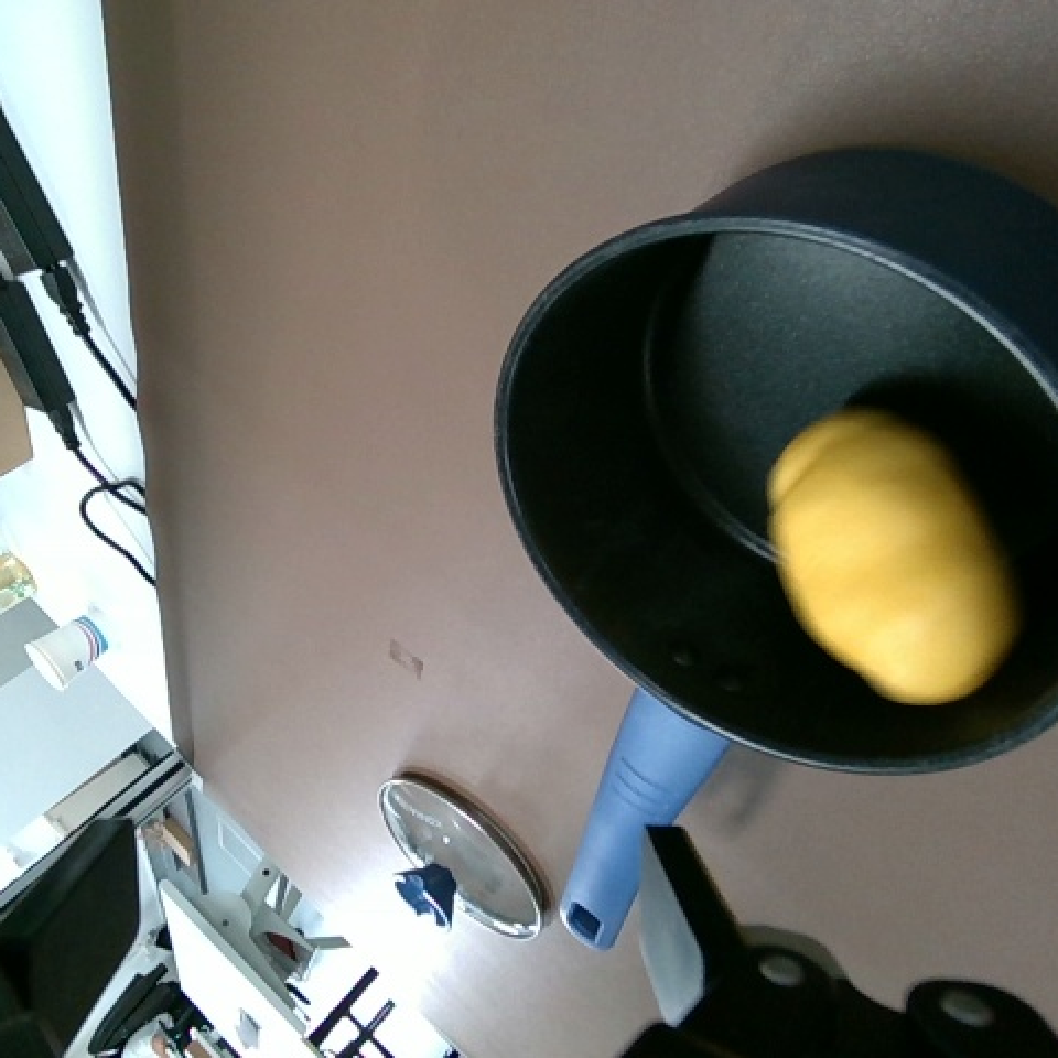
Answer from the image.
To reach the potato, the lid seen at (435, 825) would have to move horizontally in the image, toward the right.
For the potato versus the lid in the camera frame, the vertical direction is up.
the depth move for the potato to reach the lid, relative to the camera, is farther
